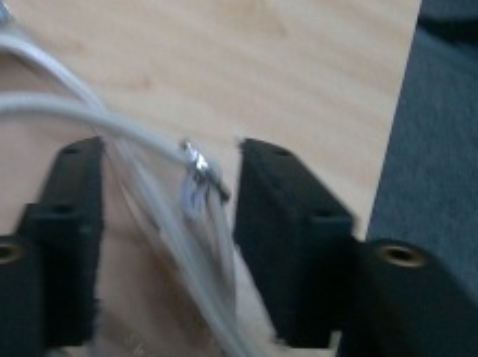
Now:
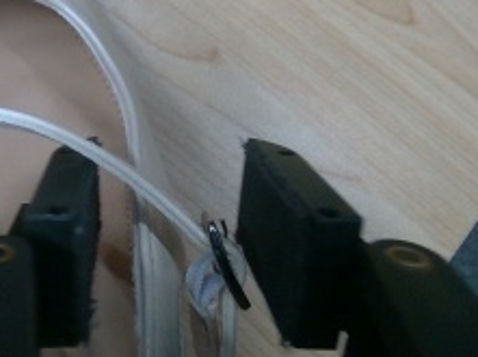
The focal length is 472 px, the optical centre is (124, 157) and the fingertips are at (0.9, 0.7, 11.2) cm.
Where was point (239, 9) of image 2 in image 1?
[157, 46]
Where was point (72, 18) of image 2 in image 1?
[41, 59]
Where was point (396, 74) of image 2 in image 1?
[288, 70]
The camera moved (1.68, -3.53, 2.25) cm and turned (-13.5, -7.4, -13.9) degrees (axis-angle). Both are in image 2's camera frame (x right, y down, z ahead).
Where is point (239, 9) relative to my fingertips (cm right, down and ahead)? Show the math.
Match in image 1: (157, 46)
Lens distortion: small
Corrected for the turn = (157, 46) rotated by (13.5, 7.4, 13.9) degrees = (268, -63)
Disparity in y = -63 − 9 = -72 px
Pixels from centre = -63 − 157 = -220 px
Depth = (focal length × move down − pixels from centre × move ahead) / disparity = (472 × (-3.53) − (-220) × 2.25) / (-72) = (-1666.16 − (-495)) / (-72) = -1171.16 / (-72) = 16.3 cm
Right of the camera = (x − centre x) × depth / focal length = (239 − 124) × 16.3 / 472 = 4.0 cm
Down from the camera = (y − centre y) × depth / focal length = (9 − 157) × 16.3 / 472 = -5.1 cm
Offset = (right, down, depth) − fingertips = (4.0, -5.1, 16.3) − (0.9, 0.7, 11.2) = (3.1, -5.8, 5.1) cm
Between the fingers? no
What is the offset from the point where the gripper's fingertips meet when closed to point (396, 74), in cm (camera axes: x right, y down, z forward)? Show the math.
Match in image 1: (288, 70)
Lens distortion: small
Corrected for the turn = (288, 70) rotated by (13.5, 7.4, 13.9) degrees = (407, -4)
Disparity in y = -4 − 74 = -78 px
Pixels from centre = -4 − 157 = -161 px
Depth = (focal length × move down − pixels from centre × move ahead) / disparity = (472 × (-3.53) − (-161) × 2.25) / (-78) = (-1666.16 − (-362.25)) / (-78) = -1303.91 / (-78) = 16.7 cm
Right of the camera = (x − centre x) × depth / focal length = (396 − 124) × 16.7 / 472 = 9.6 cm
Down from the camera = (y − centre y) × depth / focal length = (74 − 157) × 16.7 / 472 = -2.9 cm
Offset = (right, down, depth) − fingertips = (9.6, -2.9, 16.7) − (0.9, 0.7, 11.2) = (8.7, -3.6, 5.5) cm
Between the fingers? no
